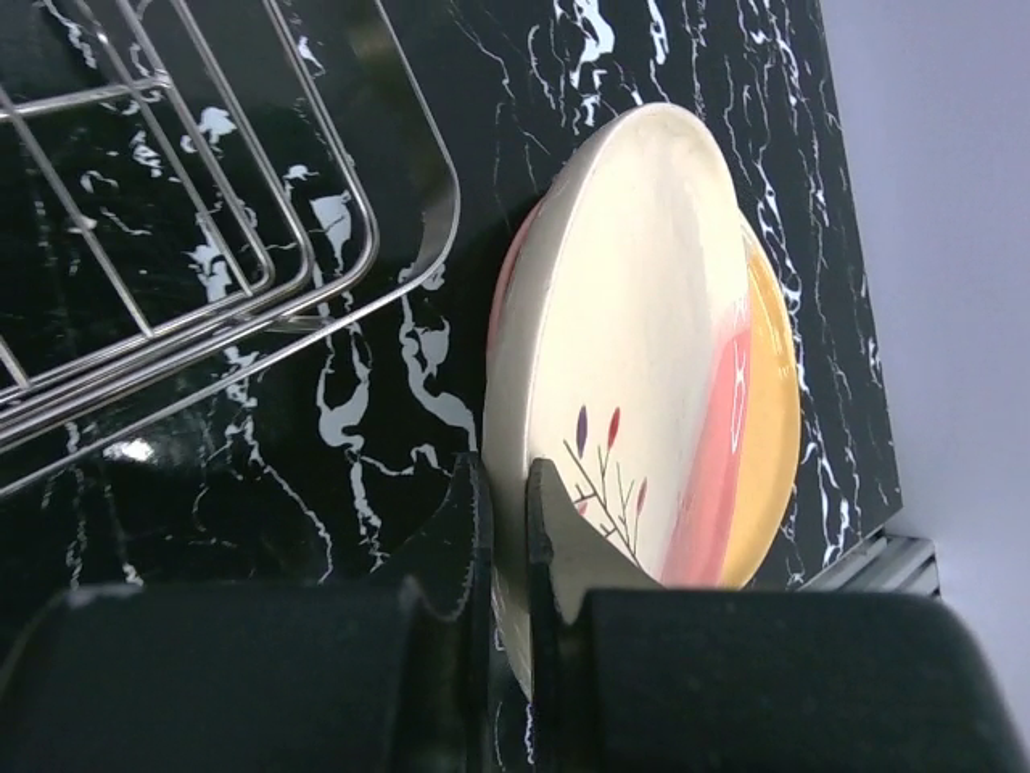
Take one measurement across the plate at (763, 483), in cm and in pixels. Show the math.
Physical size: about 15.8 cm
Opposite edges: (756, 569), (773, 271)
Apparent size = sqrt((773 - 756)^2 + (569 - 271)^2) = 298 px
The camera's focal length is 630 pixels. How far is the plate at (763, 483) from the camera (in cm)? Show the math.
Depth = focal length * physical size / apparent size = 630 * 15.8 / 298 = 33.4 cm
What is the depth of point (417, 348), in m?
0.253
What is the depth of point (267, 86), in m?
0.224
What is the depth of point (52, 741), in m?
0.029
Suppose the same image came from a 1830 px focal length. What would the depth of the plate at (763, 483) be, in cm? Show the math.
Depth = focal length * physical size / apparent size = 1830 * 15.8 / 298 = 97.0 cm
